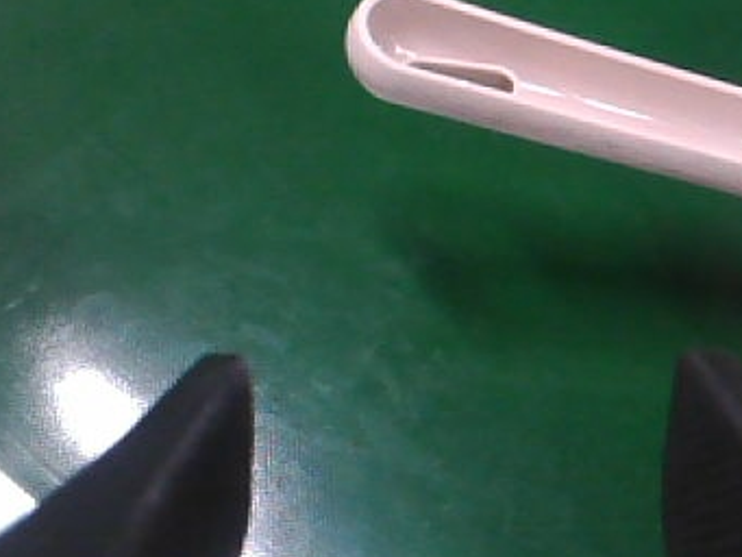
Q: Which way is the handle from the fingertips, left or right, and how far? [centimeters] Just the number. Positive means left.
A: +0.4
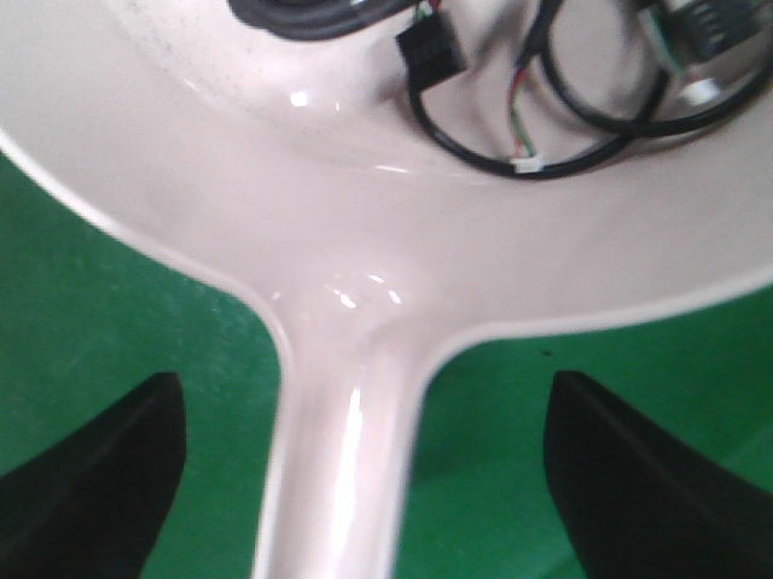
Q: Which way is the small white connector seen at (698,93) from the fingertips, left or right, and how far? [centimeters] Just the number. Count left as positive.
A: -8.2
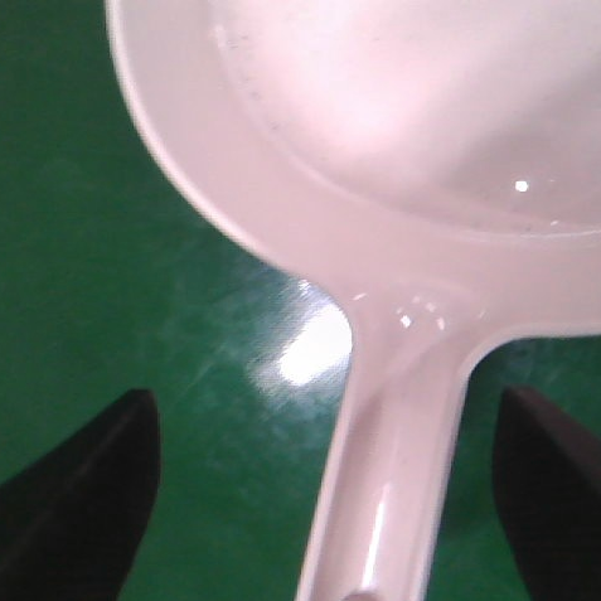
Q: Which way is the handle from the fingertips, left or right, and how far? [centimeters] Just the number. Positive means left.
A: -1.1
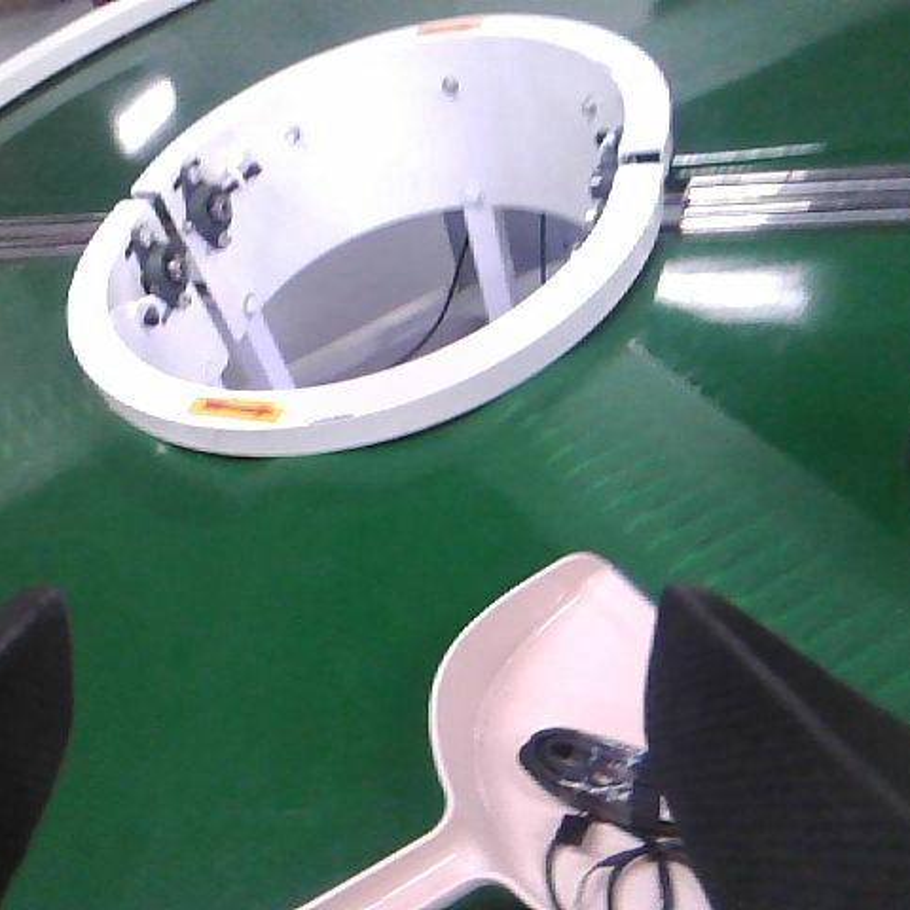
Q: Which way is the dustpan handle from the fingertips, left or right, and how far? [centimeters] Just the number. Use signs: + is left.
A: -2.9
